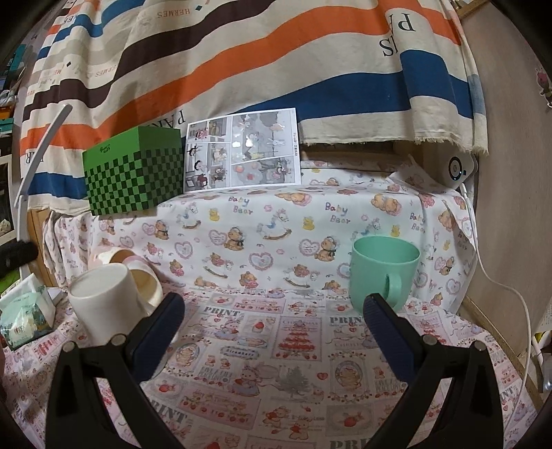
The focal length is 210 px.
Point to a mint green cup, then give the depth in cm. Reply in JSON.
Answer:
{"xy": [382, 273], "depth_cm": 20.6}

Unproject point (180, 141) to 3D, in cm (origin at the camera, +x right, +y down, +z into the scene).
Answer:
(-18.8, -18.2, 36.4)

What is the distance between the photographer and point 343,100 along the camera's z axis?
265mm

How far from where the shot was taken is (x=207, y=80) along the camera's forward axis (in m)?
0.338

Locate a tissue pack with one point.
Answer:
(23, 315)

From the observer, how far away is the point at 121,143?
247 mm

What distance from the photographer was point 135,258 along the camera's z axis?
304mm

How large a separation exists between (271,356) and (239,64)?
48.2 centimetres

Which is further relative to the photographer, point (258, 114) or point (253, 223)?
point (258, 114)

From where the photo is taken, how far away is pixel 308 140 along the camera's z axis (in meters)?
0.346

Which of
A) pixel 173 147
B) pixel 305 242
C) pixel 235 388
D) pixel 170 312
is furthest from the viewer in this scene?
pixel 173 147

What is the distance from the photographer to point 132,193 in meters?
0.278

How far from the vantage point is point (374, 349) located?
7.50 inches

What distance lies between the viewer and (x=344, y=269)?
0.982 ft

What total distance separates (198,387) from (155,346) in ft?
0.449

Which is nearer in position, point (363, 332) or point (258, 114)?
point (363, 332)

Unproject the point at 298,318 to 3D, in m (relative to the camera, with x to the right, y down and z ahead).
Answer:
(0.031, 0.111, 0.259)

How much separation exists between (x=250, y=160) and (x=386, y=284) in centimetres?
30.2

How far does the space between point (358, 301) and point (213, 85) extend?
462 mm
